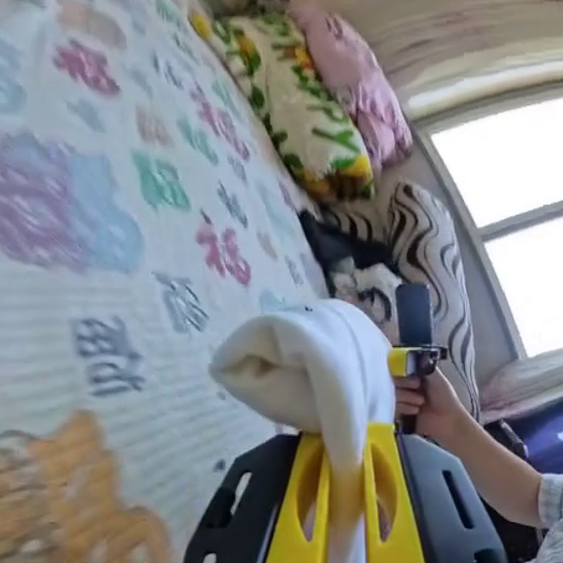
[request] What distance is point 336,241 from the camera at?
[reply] 1.075 m.
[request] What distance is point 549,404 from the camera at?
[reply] 0.992 m.
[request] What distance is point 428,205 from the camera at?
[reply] 1.243 m.
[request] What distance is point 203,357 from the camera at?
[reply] 0.380 m.
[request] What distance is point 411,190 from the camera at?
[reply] 1.278 m.
